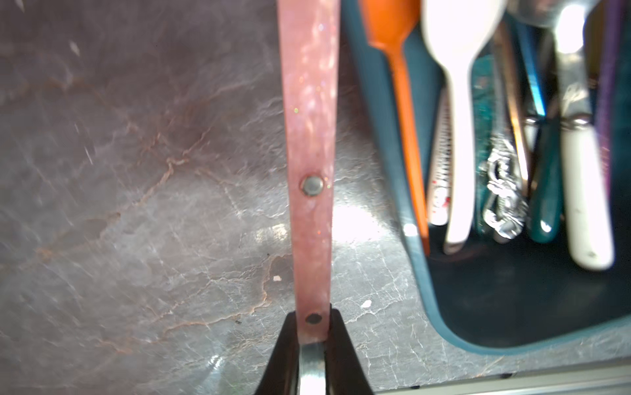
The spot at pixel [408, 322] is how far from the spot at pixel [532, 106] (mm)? 173 mm
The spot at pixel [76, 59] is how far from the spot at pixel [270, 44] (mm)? 110 mm
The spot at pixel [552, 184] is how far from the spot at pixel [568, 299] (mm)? 61 mm
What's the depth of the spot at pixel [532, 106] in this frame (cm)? 12 cm
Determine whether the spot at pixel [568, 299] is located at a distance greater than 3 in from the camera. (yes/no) Yes
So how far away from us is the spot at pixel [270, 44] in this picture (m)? 0.12 m
